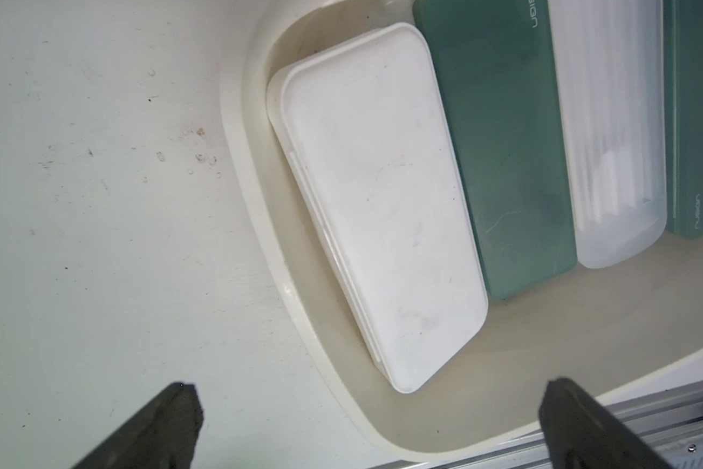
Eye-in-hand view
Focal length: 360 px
Query: From this photo, how wide is the white case at x=355, y=107? (in cm) A rough figure will do.
Result: 9
Query: How long would the white case at x=355, y=107 be if I held it up to a ruler? (in cm) A rough figure will do.
Result: 19
